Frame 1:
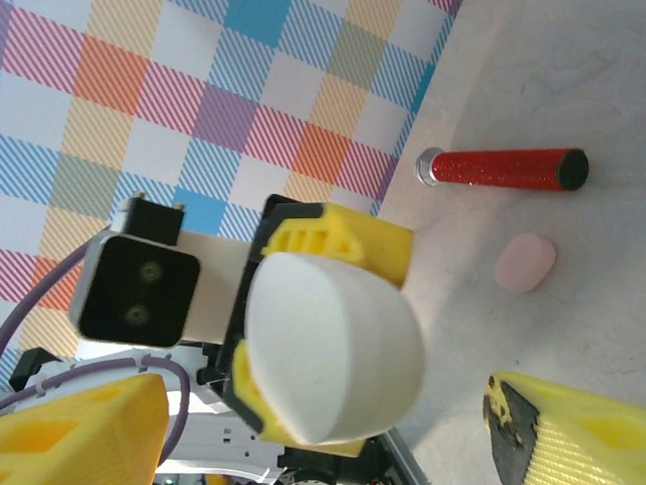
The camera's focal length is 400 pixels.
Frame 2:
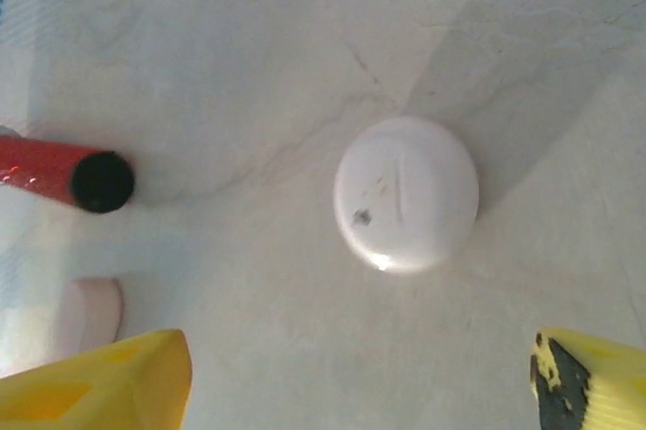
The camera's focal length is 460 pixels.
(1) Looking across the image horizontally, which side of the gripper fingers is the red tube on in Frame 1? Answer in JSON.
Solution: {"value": "right"}
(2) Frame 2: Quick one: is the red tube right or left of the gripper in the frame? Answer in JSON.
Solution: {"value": "left"}
